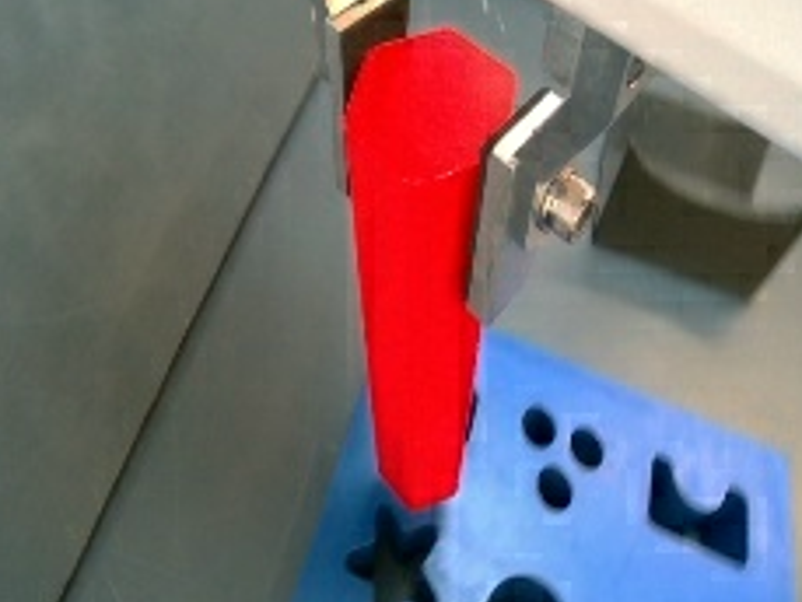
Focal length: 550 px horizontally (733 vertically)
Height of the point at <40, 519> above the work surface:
1.1 inches.
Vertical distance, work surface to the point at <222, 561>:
0.0 inches.
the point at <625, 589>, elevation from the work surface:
1.9 inches.
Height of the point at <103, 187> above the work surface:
2.8 inches.
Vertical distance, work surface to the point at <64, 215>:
3.1 inches.
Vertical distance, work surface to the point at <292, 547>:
0.0 inches.
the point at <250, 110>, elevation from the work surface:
1.2 inches.
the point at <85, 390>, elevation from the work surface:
1.4 inches.
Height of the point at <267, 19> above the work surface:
1.9 inches.
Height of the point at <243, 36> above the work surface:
2.2 inches.
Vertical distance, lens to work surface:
12.4 inches.
